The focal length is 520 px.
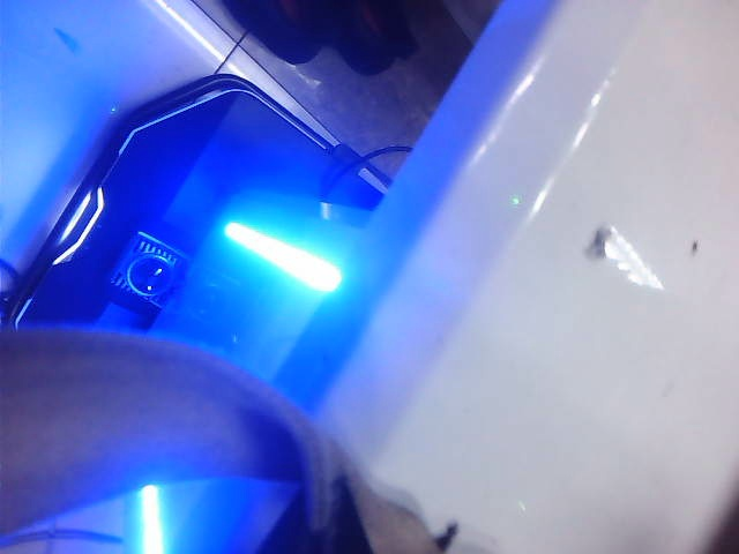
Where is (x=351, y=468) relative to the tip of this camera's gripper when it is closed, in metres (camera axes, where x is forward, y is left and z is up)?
(0.004, -0.004, 0.002)

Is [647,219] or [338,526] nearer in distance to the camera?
[338,526]

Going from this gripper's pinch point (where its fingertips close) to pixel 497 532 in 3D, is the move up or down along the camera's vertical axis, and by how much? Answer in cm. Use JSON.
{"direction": "down", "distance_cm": 2.5}

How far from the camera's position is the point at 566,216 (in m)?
0.117

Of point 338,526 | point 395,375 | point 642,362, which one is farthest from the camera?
point 642,362

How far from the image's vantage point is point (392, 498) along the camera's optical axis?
0.110 m

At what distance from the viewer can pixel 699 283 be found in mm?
150

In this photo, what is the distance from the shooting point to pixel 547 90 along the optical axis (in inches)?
4.24

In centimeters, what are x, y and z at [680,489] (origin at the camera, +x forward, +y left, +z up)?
(17.8, -10.2, -7.2)

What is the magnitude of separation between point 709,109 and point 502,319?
0.258ft

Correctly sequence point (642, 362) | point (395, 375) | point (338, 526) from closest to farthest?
1. point (338, 526)
2. point (395, 375)
3. point (642, 362)

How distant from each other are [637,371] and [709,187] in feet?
0.174

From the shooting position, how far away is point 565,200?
0.379ft

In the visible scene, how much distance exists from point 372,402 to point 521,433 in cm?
4.3

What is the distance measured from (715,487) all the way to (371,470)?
15.6 cm

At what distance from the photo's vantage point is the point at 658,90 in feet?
0.398

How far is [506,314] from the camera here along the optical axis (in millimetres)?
114

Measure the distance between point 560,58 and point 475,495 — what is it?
0.098m

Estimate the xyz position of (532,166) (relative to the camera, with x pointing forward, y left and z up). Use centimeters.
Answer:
(11.0, -3.2, 2.3)

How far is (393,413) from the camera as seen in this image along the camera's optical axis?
4.18 inches

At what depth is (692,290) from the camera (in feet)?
0.488

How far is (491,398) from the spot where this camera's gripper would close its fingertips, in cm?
4.3

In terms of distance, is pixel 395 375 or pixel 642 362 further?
pixel 642 362

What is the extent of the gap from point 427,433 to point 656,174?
8.4cm

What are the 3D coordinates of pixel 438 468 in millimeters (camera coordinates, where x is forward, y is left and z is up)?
(115, -13, -41)

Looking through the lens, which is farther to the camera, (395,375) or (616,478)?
(616,478)
